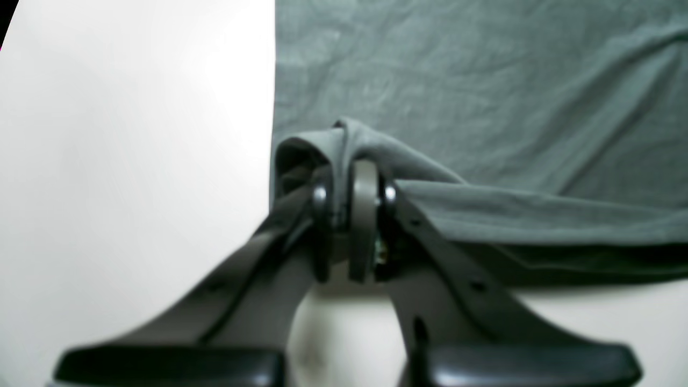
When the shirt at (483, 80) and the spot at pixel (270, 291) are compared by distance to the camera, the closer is the spot at pixel (270, 291).
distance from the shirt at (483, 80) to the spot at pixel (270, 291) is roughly 22.1 cm
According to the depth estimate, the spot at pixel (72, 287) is 18.3 cm from the camera.
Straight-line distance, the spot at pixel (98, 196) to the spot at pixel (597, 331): 34.8 cm.
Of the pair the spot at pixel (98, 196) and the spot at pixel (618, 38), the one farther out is the spot at pixel (618, 38).
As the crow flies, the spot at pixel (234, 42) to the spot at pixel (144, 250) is 15.9 cm.
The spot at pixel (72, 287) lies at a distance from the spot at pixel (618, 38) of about 43.6 cm.
